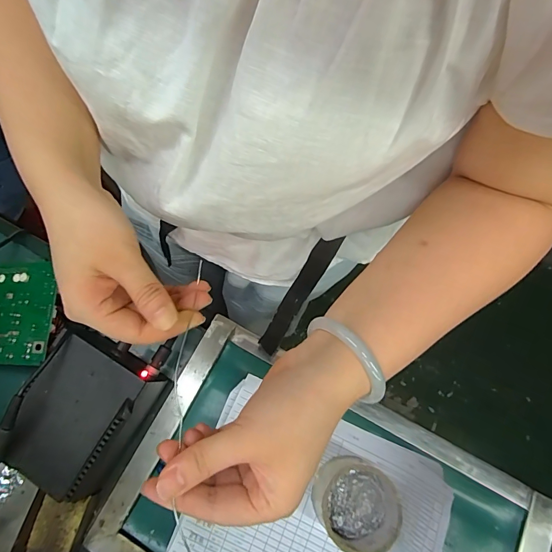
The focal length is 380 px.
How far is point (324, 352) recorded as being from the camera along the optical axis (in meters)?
0.24

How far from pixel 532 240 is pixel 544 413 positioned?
134.0 centimetres

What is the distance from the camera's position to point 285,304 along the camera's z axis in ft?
1.47

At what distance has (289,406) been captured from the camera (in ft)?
0.72

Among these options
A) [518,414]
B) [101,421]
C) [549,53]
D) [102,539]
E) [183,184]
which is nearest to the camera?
[549,53]

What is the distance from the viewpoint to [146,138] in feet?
0.83

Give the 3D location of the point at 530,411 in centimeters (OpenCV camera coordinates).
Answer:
(84.4, 44.7, 132.3)

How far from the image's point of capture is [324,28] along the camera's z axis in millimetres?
171

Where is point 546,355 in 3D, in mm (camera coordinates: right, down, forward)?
(933, 274, 1375)

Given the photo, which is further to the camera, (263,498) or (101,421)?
(101,421)

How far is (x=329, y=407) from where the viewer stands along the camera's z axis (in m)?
0.23

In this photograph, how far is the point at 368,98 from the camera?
0.593 ft

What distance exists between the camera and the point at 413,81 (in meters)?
0.18

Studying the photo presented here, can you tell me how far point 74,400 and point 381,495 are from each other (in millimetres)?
350

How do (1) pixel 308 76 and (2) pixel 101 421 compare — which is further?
(2) pixel 101 421

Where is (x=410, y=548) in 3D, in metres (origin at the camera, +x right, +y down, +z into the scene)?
(0.140, 0.285, 0.413)

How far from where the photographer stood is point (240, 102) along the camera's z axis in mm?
197

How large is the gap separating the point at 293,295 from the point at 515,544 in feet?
1.23

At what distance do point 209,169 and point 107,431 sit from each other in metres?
0.30

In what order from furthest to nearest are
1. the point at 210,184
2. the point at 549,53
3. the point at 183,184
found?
the point at 183,184 > the point at 210,184 > the point at 549,53

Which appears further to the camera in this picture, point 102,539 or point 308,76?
point 102,539

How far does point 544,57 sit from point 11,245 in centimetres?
59.8

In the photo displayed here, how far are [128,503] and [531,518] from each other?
1.511 ft
